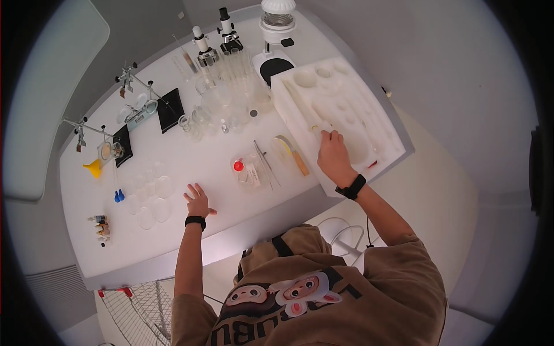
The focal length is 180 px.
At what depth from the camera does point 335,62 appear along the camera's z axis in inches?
21.77

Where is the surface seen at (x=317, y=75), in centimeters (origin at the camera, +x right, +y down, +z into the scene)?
(15.7, -33.9, 54.0)

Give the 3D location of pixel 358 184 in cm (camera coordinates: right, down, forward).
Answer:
(19.1, 3.0, 36.2)

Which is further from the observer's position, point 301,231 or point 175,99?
point 175,99

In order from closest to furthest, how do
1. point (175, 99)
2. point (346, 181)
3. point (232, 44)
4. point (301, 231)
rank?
point (346, 181), point (301, 231), point (232, 44), point (175, 99)

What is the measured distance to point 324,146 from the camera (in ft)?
1.348

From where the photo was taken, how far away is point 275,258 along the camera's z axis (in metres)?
0.404

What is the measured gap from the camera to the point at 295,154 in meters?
0.639

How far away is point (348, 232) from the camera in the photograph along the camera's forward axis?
1.330 meters

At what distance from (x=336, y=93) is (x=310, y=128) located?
168mm

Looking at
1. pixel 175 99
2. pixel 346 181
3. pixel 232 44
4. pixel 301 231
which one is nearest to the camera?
pixel 346 181

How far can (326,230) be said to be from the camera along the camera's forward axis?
1.274 metres

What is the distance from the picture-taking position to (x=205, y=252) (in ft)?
1.936

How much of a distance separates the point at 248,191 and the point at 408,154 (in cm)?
76.9

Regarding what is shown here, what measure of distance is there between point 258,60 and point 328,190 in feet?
2.030

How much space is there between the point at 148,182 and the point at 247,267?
52.3 centimetres

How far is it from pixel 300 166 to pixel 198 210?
1.243 feet

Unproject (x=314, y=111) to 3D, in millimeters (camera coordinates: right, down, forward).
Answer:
(129, -187, 515)

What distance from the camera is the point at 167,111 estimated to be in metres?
0.706

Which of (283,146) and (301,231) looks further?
(283,146)

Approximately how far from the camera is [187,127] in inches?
21.56

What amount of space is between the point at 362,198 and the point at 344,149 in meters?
0.132
